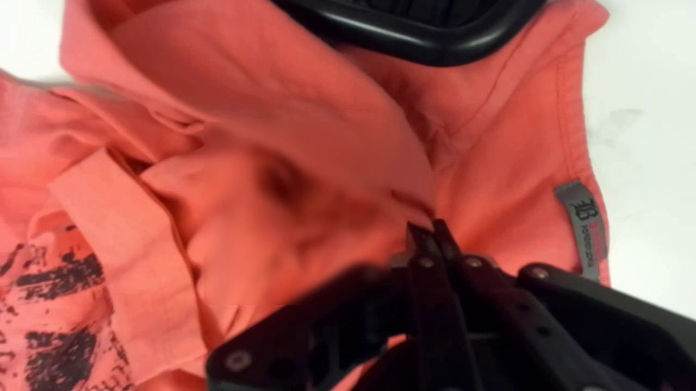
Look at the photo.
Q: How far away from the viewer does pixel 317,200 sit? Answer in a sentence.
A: The picture puts pixel 317,200 at a depth of 0.171 meters.
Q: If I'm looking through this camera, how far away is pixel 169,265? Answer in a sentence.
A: Measured from the camera, pixel 169,265 is 0.193 meters away.
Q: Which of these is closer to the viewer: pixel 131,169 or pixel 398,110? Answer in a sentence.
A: In the comparison between pixel 131,169 and pixel 398,110, the closer to the camera is pixel 398,110.
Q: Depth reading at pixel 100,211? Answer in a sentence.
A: Pixel 100,211 has a depth from the camera of 0.188 meters.
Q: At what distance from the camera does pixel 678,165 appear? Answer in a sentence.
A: From the viewpoint of this photo, pixel 678,165 is 0.181 meters away.
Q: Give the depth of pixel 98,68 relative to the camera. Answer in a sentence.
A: From the lens, pixel 98,68 is about 0.159 meters away.
